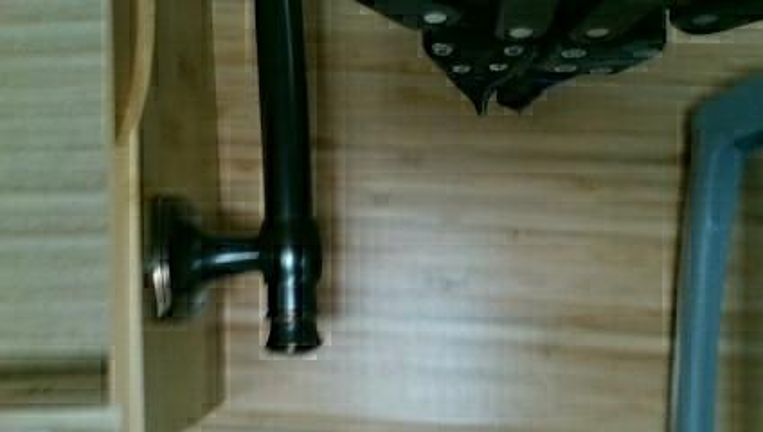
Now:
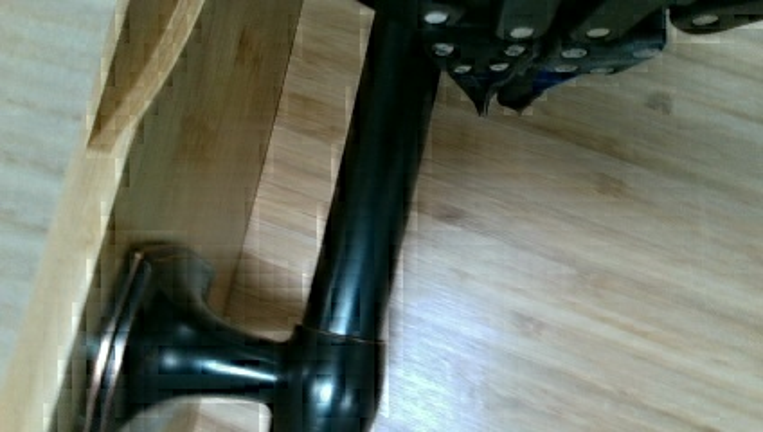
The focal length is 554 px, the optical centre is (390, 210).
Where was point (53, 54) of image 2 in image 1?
[53, 110]
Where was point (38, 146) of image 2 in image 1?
[62, 174]
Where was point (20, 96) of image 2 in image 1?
[40, 144]
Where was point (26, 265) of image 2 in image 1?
[78, 253]
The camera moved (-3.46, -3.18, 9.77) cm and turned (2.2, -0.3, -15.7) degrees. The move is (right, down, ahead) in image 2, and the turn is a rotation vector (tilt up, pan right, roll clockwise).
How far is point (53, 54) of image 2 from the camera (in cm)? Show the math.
Match in image 1: (53, 110)
Lens distortion: small
Corrected for the turn = (53, 110) rotated by (-2.2, 0.3, 15.7) degrees = (96, 46)
Parallax in x = 96 - 53 = 43 px
Pixels from centre = 96 - 390 = -294 px
Depth = (focal length * move right - pixels from centre * move ahead) / parallax = (554 * (-3.46) - (-294) * 9.77) / 43 = (-1916.84 - (-2872.38)) / 43 = 955.54 / 43 = 22.2 cm
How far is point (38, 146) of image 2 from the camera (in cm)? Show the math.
Match in image 1: (62, 174)
Lens distortion: small
Corrected for the turn = (62, 174) rotated by (-2.2, 0.3, 15.7) degrees = (86, 109)
Parallax in x = 86 - 38 = 48 px
Pixels from centre = 86 - 390 = -304 px
Depth = (focal length * move right - pixels from centre * move ahead) / parallax = (554 * (-3.46) - (-304) * 9.77) / 48 = (-1916.84 - (-2970.08)) / 48 = 1053.24 / 48 = 21.9 cm
